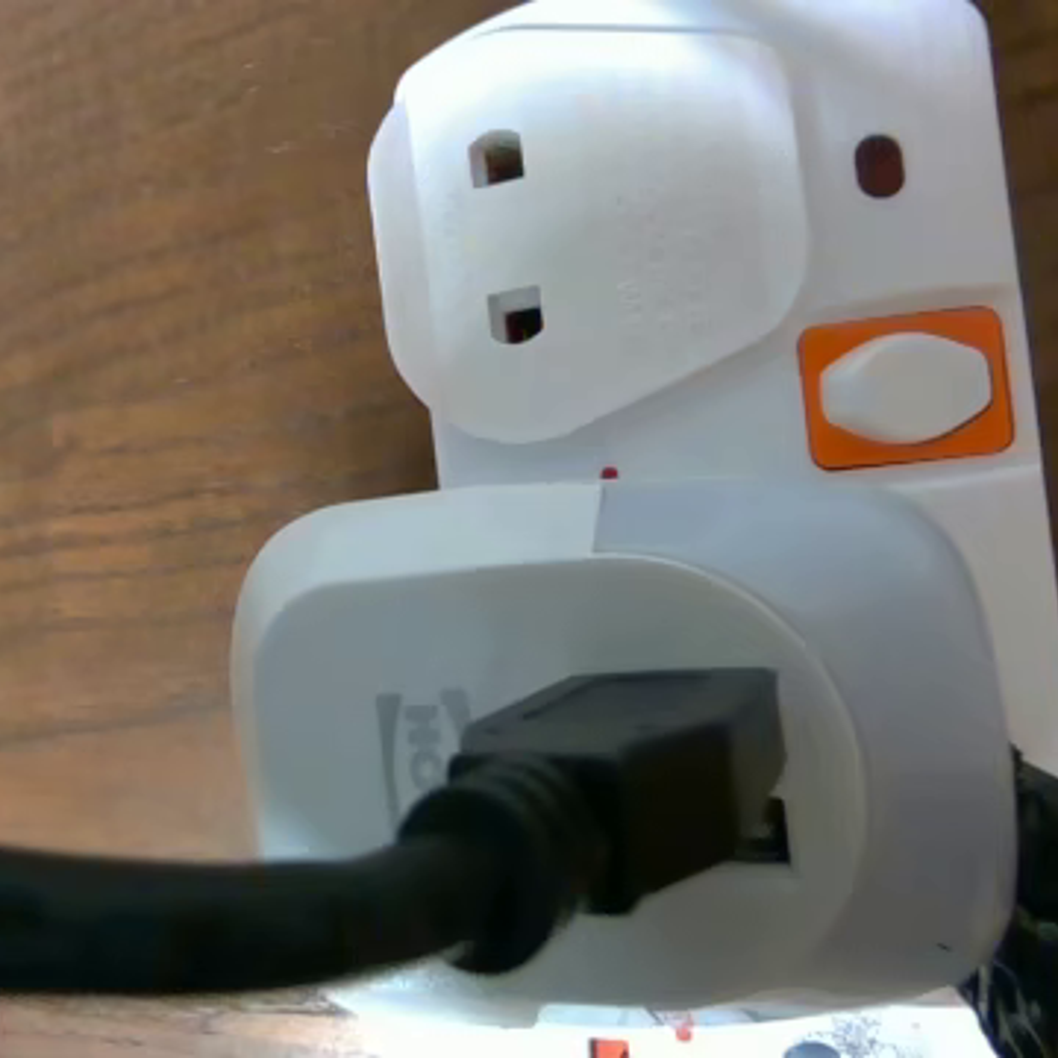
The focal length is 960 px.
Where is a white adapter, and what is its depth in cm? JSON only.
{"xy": [695, 204], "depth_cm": 10.1}
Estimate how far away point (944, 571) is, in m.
0.074
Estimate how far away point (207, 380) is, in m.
0.158
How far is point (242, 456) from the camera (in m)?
0.156
